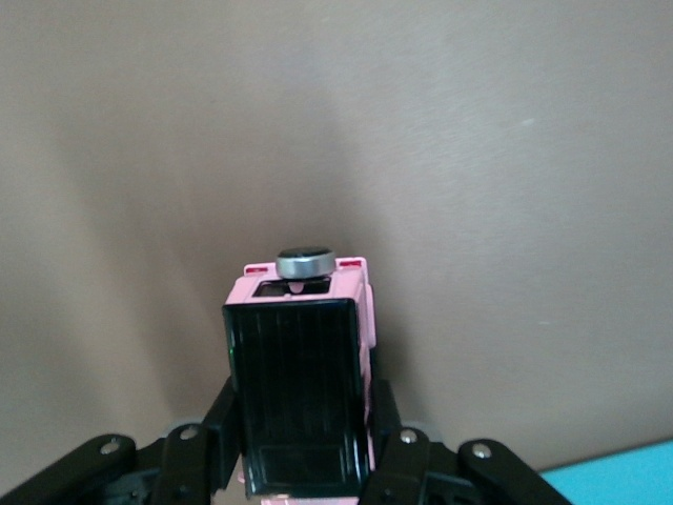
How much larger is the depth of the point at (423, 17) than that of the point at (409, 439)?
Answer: Approximately 4.4 cm.
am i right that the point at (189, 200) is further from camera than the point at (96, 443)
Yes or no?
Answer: Yes.
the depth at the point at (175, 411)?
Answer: Approximately 18.8 cm.
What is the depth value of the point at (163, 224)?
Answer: Approximately 17.5 cm.
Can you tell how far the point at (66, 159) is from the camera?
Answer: Approximately 17.3 cm.
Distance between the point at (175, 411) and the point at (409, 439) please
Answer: Approximately 12.3 cm.
